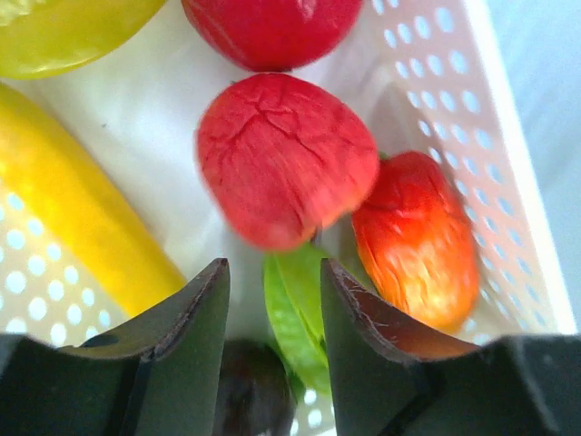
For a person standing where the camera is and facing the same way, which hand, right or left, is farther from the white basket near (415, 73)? left
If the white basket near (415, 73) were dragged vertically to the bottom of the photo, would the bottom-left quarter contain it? no
